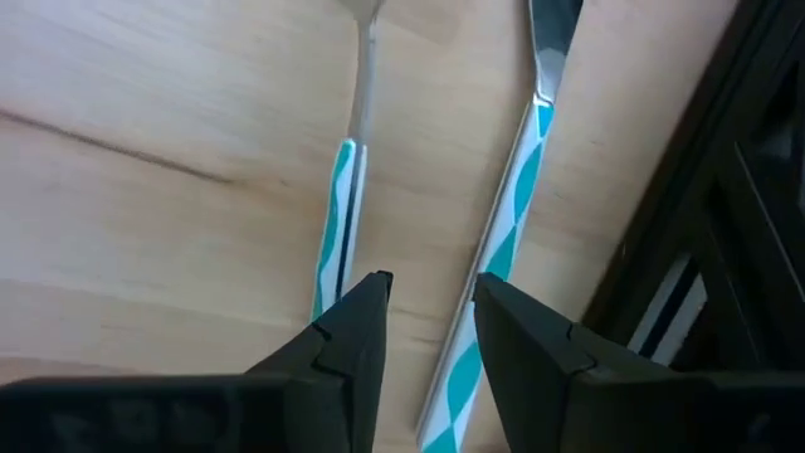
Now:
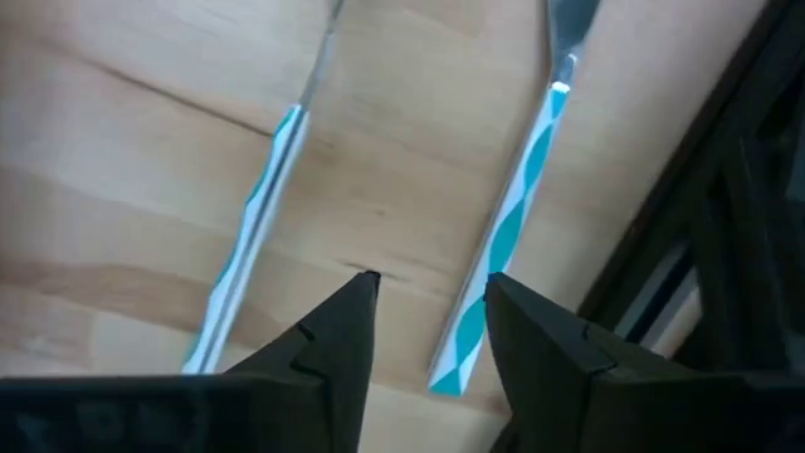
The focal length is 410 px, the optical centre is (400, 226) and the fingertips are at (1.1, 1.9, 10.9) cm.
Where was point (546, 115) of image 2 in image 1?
[533, 133]
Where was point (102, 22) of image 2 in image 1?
out of view
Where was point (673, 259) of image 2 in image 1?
[677, 274]
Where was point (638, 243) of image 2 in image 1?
[633, 261]
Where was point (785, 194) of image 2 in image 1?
[798, 201]
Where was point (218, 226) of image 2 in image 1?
[156, 297]
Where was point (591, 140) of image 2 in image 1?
[579, 158]
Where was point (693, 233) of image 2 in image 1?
[694, 246]
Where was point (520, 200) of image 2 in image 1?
[512, 227]
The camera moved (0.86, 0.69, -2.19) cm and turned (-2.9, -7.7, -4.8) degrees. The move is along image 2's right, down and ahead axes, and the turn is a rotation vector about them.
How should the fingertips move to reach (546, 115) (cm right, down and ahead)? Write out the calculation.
Same point in image 1: (533, 133)
Lens distortion: small
Corrected for the turn = (533, 133) rotated by (2.9, 7.7, 4.8) degrees = (608, 120)
Shift in x = 608 - 546 = 62 px
Pixels from centre = 608 - 400 = 208 px
Depth = (focal length * move right - pixels from centre * move ahead) / shift = (410 * 0.86 - 208 * (-2.19)) / 62 = (352.6 - (-455.52)) / 62 = 808.12 / 62 = 13.0 cm
Right of the camera = (x - centre x) * depth / focal length = (546 - 400) * 13.0 / 410 = 4.6 cm
Down from the camera = (y - centre y) * depth / focal length = (115 - 226) * 13.0 / 410 = -3.5 cm
Offset = (right, down, depth) - fingertips = (4.6, -3.5, 13.0) - (1.1, 1.9, 10.9) = (3.5, -5.4, 2.1) cm
Between the fingers? no
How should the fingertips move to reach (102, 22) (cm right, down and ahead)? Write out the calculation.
Same point in image 1: out of view, so can't triangulate
Estimated depth ~ 11.5 cm
Right of the camera ~ -8.5 cm
Down from the camera ~ -5.8 cm
Offset = (right, down, depth) - fingertips = (-8.5, -5.8, 11.5) - (1.1, 1.9, 10.9) = (-9.6, -7.7, 0.6) cm
Between the fingers? no
